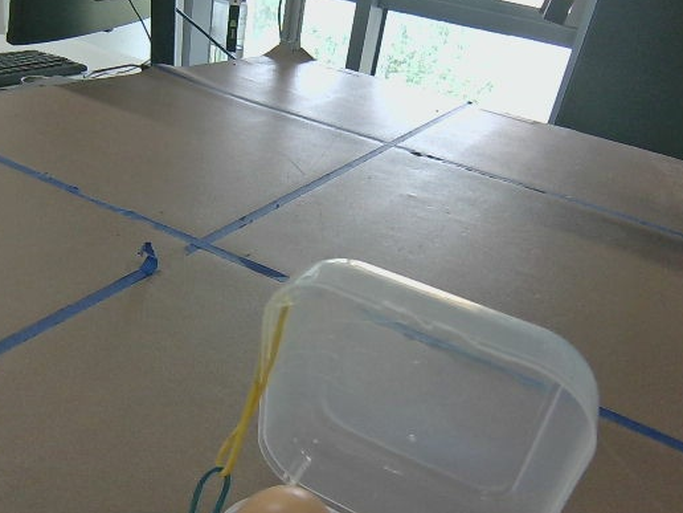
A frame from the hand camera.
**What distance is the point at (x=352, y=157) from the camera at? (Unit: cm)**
75.4 cm

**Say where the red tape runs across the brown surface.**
The tape is blue, not red.

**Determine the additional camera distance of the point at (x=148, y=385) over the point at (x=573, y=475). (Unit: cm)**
12.8 cm

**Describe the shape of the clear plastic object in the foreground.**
A rounded rectangle

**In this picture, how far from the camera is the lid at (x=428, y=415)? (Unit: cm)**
22.0 cm

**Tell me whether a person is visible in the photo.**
No, nobody is visible.

